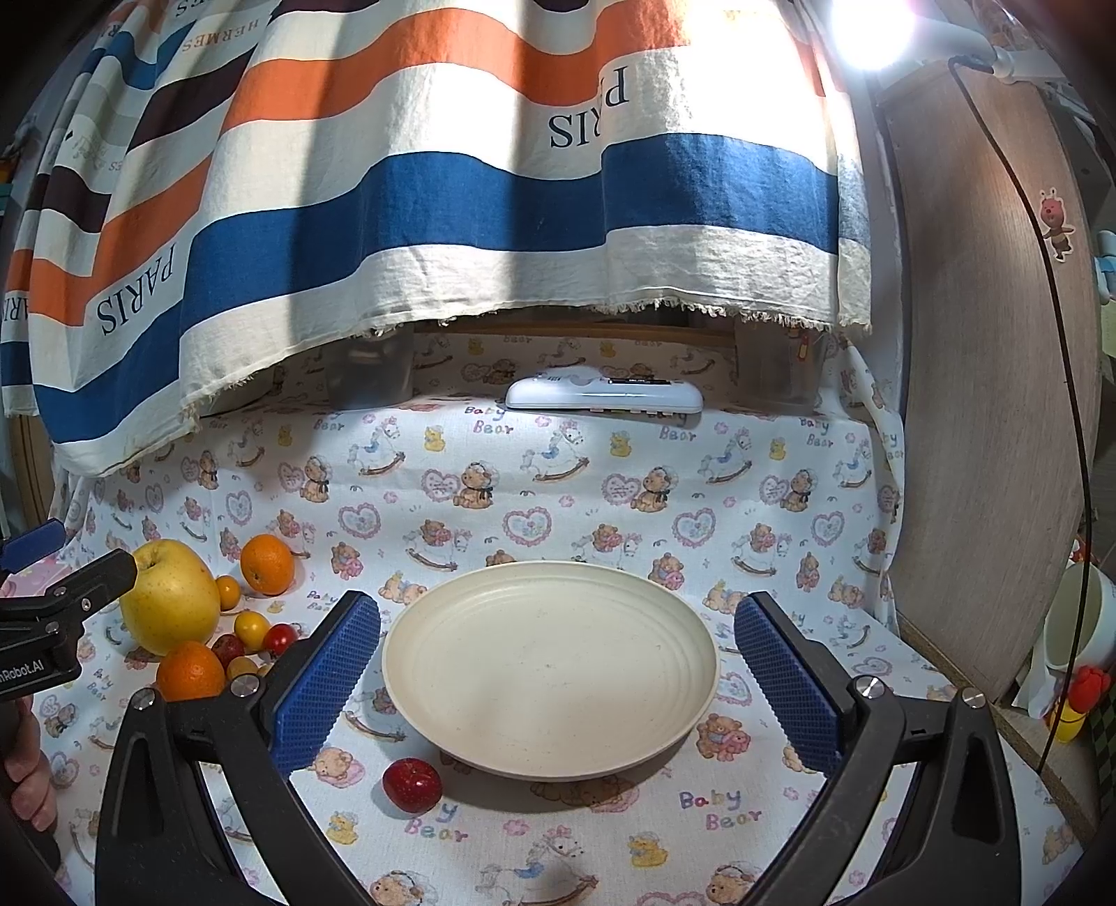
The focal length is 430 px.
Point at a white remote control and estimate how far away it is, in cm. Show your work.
Position in the image: (559, 388)
Endpoints: (509, 386), (700, 392)
Apparent span = √((700 - 509)² + (392 - 386)²) = 191 px
True span ≈ 13.7 cm
Distance = focal length · true span / apparent span = 430 · 13.7 / 191 = 30.8 cm
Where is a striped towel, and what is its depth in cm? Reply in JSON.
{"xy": [257, 184], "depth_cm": 18.3}
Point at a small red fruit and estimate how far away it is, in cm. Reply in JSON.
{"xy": [412, 785], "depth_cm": 14.0}
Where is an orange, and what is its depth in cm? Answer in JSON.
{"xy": [265, 558], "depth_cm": 28.2}
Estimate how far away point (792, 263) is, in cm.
21.4
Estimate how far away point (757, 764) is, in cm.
16.3
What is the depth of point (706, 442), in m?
0.31
